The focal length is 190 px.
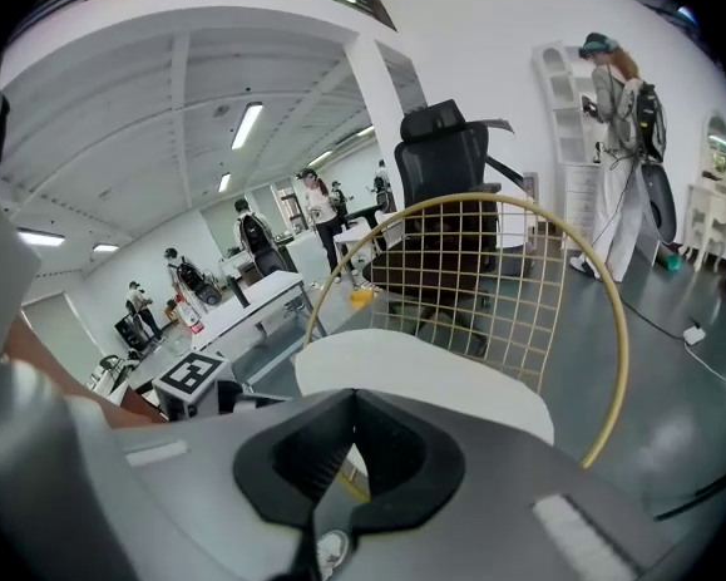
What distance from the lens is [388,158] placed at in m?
1.59

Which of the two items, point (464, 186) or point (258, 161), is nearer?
point (464, 186)

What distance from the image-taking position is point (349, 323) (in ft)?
4.25

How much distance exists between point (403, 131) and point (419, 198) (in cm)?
38.2

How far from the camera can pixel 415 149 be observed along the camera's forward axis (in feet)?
2.88

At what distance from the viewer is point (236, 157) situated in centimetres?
310.6

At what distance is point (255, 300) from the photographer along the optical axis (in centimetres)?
93.2

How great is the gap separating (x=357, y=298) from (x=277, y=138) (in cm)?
395.3

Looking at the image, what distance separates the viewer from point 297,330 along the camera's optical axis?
47.11 inches

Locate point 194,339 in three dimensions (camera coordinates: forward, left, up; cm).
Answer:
(73.8, 84.3, -23.9)

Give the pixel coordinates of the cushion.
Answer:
[428,369]

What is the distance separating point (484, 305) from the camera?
1072 millimetres

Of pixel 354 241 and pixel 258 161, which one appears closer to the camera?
pixel 354 241

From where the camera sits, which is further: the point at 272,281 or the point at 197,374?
the point at 272,281

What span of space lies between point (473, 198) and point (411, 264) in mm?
602

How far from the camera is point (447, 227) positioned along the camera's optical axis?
91.3 cm

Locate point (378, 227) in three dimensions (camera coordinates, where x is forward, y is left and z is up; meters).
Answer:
(0.426, -0.035, 0.144)

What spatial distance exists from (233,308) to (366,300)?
1.00m
